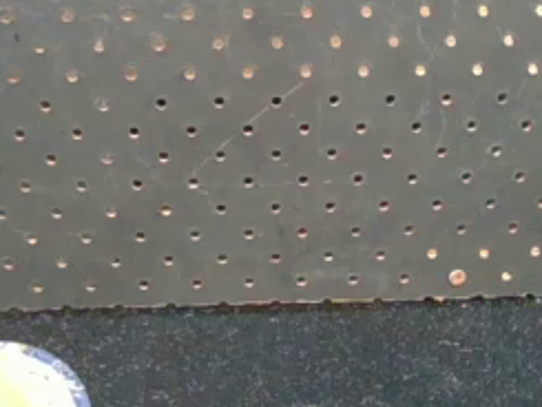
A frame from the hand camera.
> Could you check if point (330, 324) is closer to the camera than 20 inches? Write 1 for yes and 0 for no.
1
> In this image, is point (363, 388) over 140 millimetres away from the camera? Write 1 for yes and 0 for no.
1
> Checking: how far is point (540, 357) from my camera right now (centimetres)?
Looks like 33.7 centimetres.
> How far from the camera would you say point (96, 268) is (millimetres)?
It's 351 millimetres away.
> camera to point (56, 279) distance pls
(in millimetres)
That's 352 millimetres.
